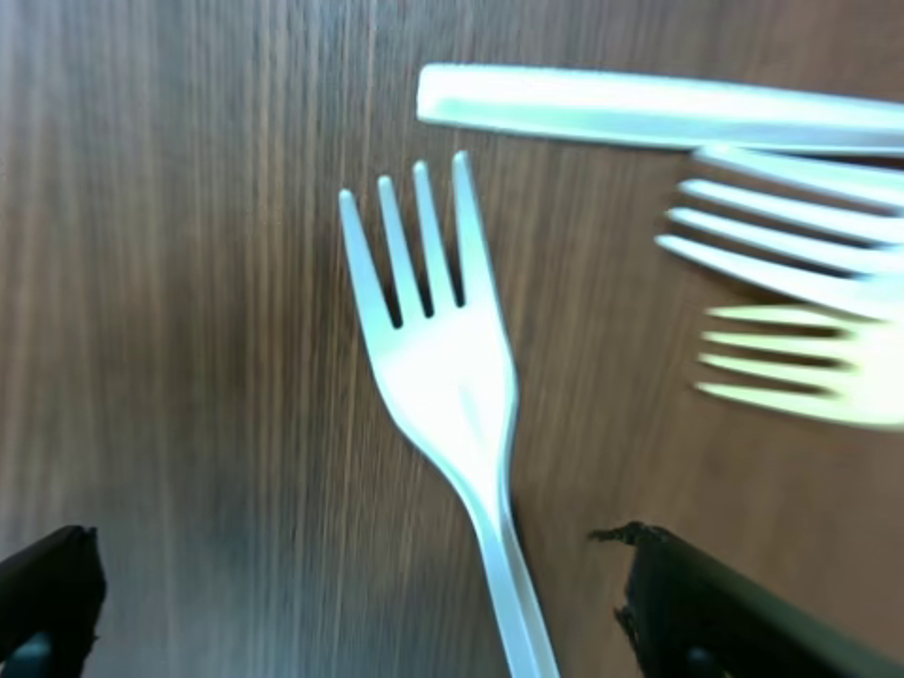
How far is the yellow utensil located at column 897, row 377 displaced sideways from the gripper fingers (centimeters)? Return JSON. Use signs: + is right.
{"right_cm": 11}
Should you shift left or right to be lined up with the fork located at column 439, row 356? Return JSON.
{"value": "right"}
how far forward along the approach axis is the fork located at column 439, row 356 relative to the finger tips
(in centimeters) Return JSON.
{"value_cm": 4}
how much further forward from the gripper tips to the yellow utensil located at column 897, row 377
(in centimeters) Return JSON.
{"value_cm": 4}
